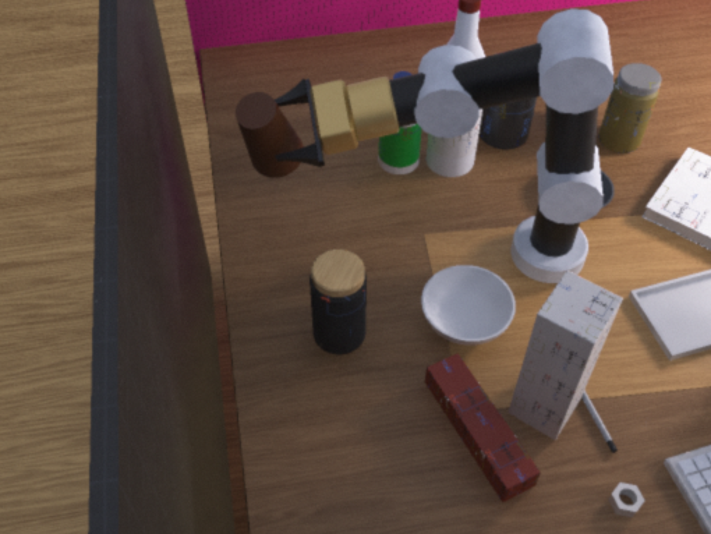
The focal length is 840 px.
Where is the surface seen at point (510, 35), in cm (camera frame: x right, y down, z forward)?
(28.5, -42.4, 153.8)

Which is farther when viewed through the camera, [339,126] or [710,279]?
[710,279]

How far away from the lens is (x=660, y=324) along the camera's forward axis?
1142 mm

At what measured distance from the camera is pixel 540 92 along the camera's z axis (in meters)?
0.97

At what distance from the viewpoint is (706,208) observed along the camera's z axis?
1244 mm

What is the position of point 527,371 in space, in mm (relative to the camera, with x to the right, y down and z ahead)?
(198, 120, 974)

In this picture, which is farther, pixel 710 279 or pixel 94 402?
pixel 710 279

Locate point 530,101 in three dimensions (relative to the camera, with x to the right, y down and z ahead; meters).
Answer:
(0.265, -0.252, 1.277)

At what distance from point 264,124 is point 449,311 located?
1.179 ft

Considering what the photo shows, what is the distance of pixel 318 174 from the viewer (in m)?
1.32

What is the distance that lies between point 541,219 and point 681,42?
2.042ft

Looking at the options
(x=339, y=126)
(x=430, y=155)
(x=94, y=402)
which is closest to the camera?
(x=94, y=402)

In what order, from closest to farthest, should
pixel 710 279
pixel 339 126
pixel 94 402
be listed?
1. pixel 94 402
2. pixel 339 126
3. pixel 710 279

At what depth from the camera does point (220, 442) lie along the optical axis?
5.242 ft

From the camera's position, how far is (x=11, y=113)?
2.39 metres

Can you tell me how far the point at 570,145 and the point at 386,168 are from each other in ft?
1.23

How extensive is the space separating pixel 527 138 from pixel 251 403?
2.060 ft

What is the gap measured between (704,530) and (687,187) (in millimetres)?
526

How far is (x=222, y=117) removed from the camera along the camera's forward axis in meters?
1.40

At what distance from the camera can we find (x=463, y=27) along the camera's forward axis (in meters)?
1.12

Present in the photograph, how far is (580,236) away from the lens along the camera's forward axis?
1195mm

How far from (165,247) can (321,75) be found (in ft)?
1.71

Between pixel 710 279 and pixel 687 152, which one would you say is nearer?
pixel 710 279
